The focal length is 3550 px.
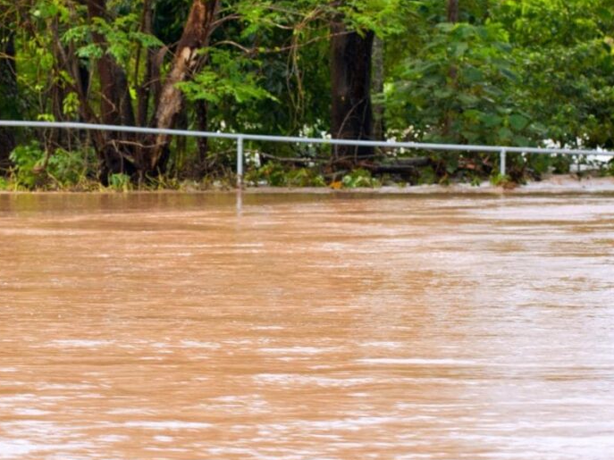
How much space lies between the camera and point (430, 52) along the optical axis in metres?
55.4

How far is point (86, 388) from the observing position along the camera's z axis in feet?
41.4

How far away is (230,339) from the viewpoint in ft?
49.6

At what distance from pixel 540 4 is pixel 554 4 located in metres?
1.43

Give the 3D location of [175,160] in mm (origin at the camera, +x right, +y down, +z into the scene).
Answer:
(-1915, -1016, 51713)

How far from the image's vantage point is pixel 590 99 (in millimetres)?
64300

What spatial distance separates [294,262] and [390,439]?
1190 centimetres

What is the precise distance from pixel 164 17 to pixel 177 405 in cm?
4150

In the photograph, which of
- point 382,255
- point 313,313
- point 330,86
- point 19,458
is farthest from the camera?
point 330,86

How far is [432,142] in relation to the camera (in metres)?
53.5

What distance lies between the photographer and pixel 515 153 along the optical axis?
51979mm

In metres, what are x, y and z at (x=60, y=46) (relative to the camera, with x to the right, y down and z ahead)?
(-3.30, -2.47, 47.49)

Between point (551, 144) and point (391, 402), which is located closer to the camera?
point (391, 402)

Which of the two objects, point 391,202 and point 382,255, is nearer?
point 382,255

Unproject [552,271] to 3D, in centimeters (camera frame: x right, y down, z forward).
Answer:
(150, 25, 2169)

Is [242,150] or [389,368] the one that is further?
[242,150]

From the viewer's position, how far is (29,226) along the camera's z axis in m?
29.6

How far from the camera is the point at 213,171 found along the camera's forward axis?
4727 centimetres

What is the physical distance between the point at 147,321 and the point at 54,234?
1125 cm

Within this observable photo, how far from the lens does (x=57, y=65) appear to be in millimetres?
49041

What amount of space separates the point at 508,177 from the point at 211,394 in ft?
120

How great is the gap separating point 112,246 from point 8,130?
107 ft

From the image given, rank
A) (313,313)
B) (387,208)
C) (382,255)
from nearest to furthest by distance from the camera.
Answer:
(313,313) → (382,255) → (387,208)
